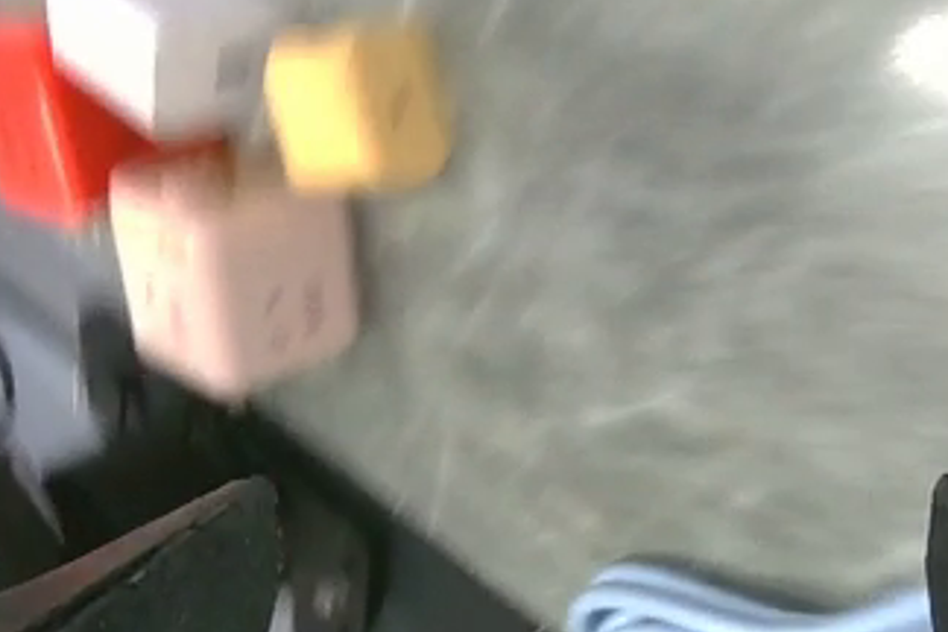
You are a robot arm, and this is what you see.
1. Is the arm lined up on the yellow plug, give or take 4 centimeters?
No.
